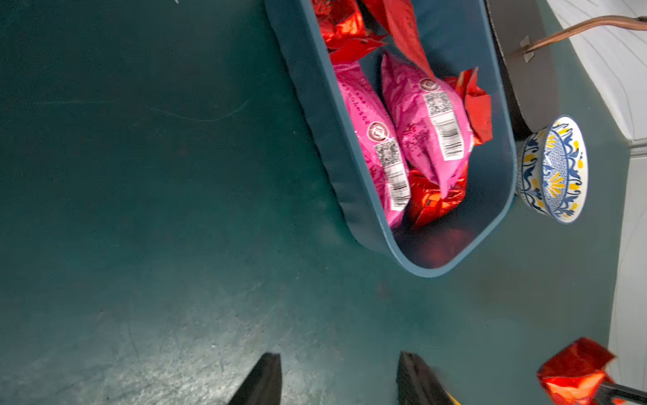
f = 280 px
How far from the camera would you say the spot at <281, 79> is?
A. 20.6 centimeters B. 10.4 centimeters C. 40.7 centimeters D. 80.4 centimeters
A
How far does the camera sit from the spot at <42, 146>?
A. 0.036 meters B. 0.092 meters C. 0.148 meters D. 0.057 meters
C
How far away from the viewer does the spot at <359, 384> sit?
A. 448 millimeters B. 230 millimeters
B
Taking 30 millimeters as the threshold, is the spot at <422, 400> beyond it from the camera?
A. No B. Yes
B
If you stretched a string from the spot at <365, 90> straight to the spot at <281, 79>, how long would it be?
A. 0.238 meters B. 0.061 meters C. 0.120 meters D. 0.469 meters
B
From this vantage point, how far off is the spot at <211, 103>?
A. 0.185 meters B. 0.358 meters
A
